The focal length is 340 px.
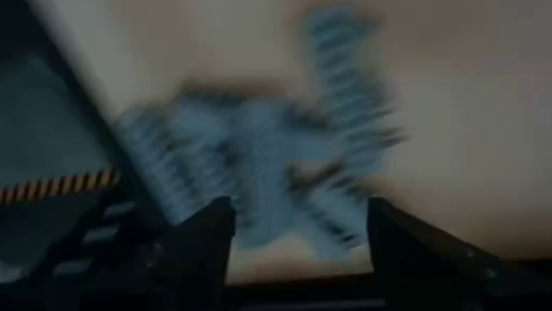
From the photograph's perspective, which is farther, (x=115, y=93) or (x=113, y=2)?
(x=115, y=93)

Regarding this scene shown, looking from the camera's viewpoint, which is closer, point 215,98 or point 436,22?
point 436,22

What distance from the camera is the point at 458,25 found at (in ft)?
0.435

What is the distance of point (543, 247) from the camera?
0.602 feet

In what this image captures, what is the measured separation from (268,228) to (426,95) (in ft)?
0.335

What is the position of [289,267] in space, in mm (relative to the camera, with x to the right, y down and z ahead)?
(8, 72, 223)

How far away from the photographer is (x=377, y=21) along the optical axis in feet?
0.446

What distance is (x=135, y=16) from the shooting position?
149 millimetres

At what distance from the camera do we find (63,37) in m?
0.160

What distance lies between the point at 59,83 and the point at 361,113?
0.509ft

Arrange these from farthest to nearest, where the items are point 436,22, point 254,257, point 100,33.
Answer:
point 254,257 → point 100,33 → point 436,22

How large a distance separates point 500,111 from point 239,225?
0.136 meters

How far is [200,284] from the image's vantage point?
2.85 inches

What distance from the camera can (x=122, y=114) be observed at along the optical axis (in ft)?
0.586

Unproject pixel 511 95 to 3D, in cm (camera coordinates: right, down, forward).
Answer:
(9.8, -2.5, 14.4)

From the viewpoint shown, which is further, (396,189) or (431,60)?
(396,189)

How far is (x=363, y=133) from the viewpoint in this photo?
6.08 inches

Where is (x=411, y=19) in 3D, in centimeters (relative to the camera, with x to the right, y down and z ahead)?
(5.3, -5.3, 13.4)

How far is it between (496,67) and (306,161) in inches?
3.48

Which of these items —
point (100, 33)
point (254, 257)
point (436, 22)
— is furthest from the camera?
point (254, 257)

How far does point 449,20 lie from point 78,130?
19.1 cm

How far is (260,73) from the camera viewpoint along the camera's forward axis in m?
0.155

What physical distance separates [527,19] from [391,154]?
0.074 meters
